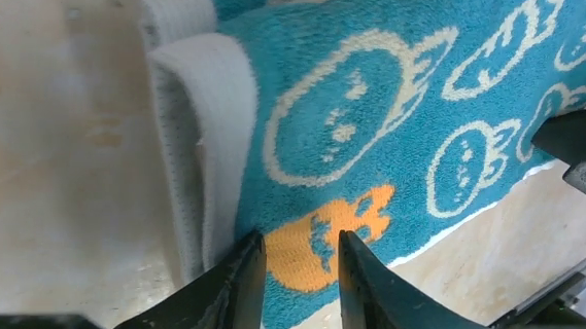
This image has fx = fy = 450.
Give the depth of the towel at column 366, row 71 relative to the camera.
~12.6 cm
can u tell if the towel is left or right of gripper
right
